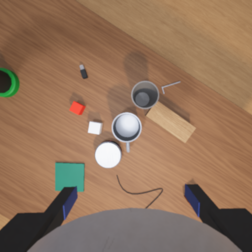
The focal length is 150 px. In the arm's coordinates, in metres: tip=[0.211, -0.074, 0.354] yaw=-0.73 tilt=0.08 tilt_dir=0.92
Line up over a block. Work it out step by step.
Block: at (95, 127)
Going straight down, the gripper lands at: (130, 133)
Offset right in the picture ~ -0.108 m
Offset up in the picture ~ 0.024 m
Picture right, in the arm's axes = (cos(yaw), sin(yaw)) = (cos(-0.73), sin(-0.73)) = (0.745, -0.667)
Picture up, in the arm's axes = (-sin(yaw), cos(yaw)) = (0.667, 0.745)
Move = offset right * picture right + offset up * picture up = -0.108 * (0.745, -0.667) + 0.024 * (0.667, 0.745) = (-0.064, 0.090) m
New position = tip + move = (0.211, -0.074) + (-0.064, 0.090) = (0.147, 0.016) m
Length of the move = sqrt((-0.064)**2 + 0.090**2) = 0.110 m
Already lined up (within 0.02 m)? 0.110 >= 0.02, so no
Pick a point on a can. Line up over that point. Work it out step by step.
Can: at (108, 154)
Going straight down, the gripper lands at: (130, 133)
Offset right in the picture ~ -0.070 m
Offset up in the picture ~ -0.060 m
Picture right, in the arm's axes = (cos(yaw), sin(yaw)) = (cos(-0.73), sin(-0.73)) = (0.745, -0.667)
Picture up, in the arm's axes = (-sin(yaw), cos(yaw)) = (0.667, 0.745)
Move = offset right * picture right + offset up * picture up = -0.070 * (0.745, -0.667) + (-0.060) * (0.667, 0.745) = (-0.092, 0.002) m
New position = tip + move = (0.211, -0.074) + (-0.092, 0.002) = (0.119, -0.072) m
Length of the move = sqrt((-0.092)**2 + 0.002**2) = 0.092 m
Already lined up (within 0.02 m)? 0.092 >= 0.02, so no
